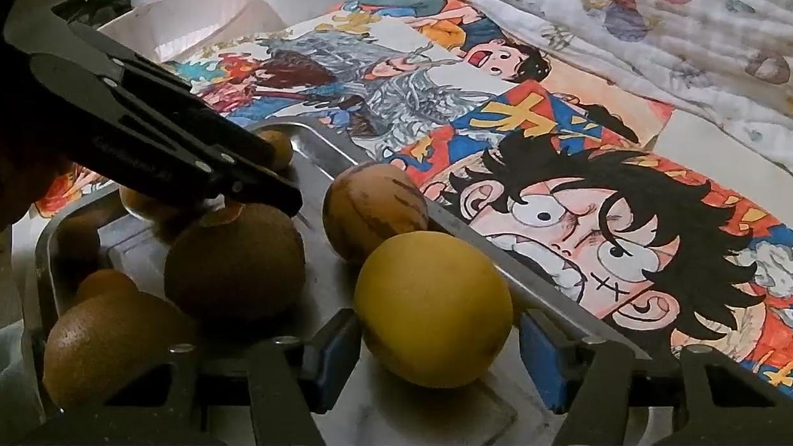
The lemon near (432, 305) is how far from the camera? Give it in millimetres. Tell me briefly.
The range from the camera to the lemon near (432, 305) is 155 mm.
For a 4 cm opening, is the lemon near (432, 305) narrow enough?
No.
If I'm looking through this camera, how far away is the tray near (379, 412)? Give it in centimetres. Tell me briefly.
From where the picture was taken, the tray near (379, 412) is about 17.0 cm away.
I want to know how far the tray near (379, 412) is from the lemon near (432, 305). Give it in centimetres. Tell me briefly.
The tray near (379, 412) and the lemon near (432, 305) sit about 5.3 cm from each other.
